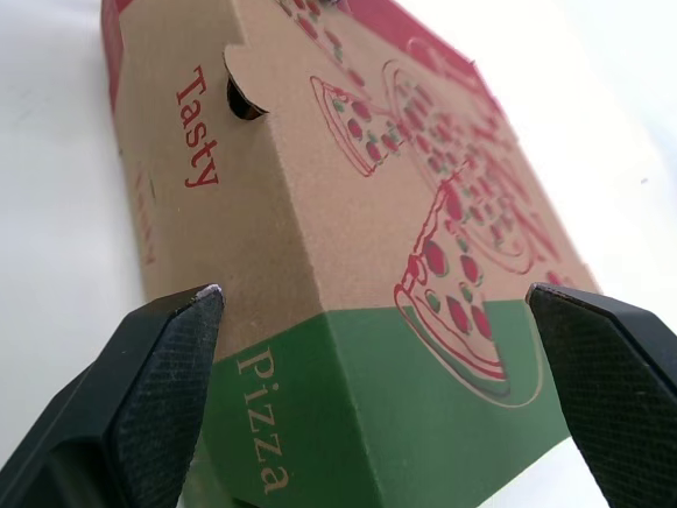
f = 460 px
point (606, 417) depth value	2.9 in
point (572, 339) depth value	3.4 in
point (89, 386) depth value	2.4 in
point (182, 129) depth value	5.1 in
point (632, 404) depth value	2.6 in
point (325, 5) depth value	6.6 in
